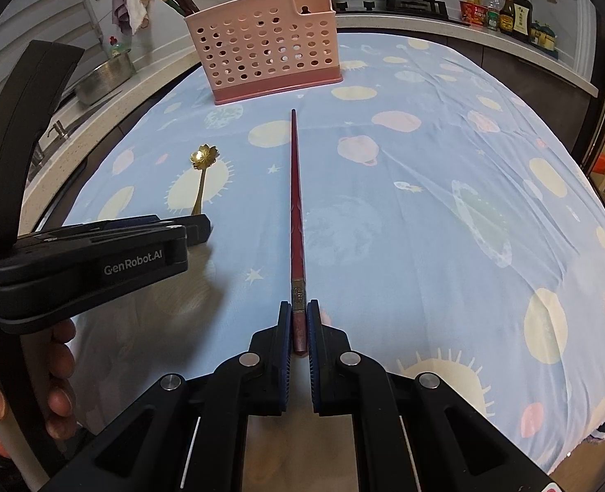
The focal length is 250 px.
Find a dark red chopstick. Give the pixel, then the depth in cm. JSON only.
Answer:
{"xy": [297, 217], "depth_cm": 16.0}

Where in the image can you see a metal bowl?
[106, 77]

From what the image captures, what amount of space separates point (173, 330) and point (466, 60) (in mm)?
669

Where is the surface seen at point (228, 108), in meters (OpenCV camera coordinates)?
(-0.092, -0.172, 0.277)

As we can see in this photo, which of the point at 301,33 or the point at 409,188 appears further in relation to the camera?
the point at 301,33

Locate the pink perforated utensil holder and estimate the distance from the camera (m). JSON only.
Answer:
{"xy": [266, 48], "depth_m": 0.248}

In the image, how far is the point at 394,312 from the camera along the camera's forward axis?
0.393ft

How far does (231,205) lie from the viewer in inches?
7.14

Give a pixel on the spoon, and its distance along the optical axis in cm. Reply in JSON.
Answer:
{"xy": [202, 176], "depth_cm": 21.1}

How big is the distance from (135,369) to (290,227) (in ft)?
0.445

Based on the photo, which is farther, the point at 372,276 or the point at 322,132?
the point at 322,132

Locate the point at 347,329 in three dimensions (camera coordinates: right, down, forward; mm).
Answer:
(22, 41, 120)

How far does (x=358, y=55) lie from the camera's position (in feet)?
1.210

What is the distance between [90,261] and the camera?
2.39 inches

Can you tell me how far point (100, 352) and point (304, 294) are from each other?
15.3 cm

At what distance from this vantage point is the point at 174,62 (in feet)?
1.454

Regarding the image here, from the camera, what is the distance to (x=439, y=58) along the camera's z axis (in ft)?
1.159

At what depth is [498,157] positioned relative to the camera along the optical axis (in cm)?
17.2

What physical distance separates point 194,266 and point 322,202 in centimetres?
9.5

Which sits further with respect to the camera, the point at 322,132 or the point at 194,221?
the point at 322,132

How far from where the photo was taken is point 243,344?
123 mm
